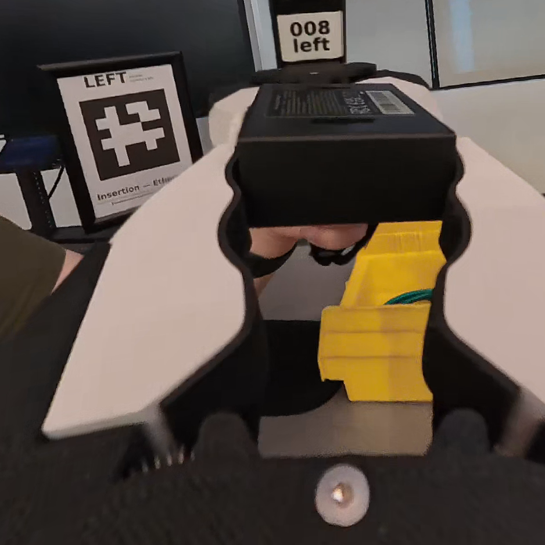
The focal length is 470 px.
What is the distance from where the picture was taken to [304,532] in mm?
55

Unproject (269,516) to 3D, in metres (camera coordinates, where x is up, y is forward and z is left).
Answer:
(-0.024, 0.056, -0.001)

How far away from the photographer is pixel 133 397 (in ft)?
0.240

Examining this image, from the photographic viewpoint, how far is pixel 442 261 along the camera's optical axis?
54.4 centimetres

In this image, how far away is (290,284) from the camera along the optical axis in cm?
67.2

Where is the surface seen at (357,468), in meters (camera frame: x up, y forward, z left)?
(-0.021, 0.058, -0.010)

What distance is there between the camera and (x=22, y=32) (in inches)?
62.91

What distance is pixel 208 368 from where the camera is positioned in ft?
0.245

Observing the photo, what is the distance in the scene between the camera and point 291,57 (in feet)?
0.888

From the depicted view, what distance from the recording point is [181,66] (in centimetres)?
90.3

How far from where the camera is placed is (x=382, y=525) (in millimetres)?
54
